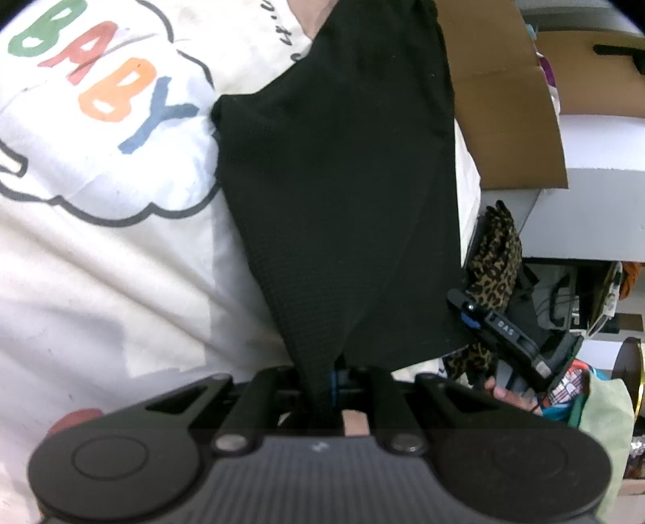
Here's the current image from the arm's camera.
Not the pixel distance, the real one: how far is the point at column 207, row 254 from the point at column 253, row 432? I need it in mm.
about 89 millimeters
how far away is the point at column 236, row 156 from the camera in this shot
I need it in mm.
about 134 millimeters
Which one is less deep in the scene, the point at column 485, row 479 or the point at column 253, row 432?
the point at column 485, row 479
